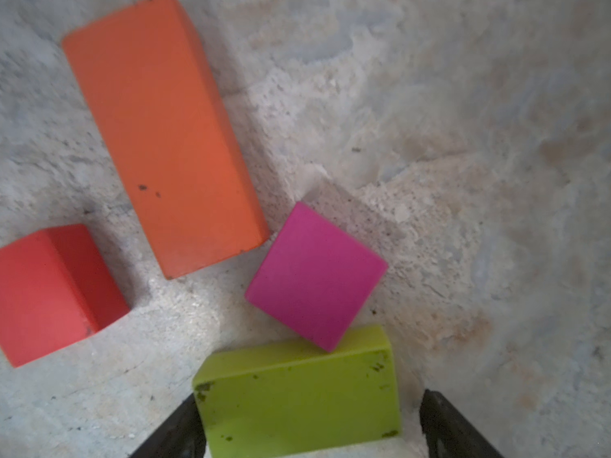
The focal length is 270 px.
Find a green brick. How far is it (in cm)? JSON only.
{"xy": [285, 398], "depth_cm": 8.2}
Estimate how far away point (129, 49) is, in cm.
6.5
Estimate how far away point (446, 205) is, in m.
0.087
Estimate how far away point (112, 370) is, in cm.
9.7
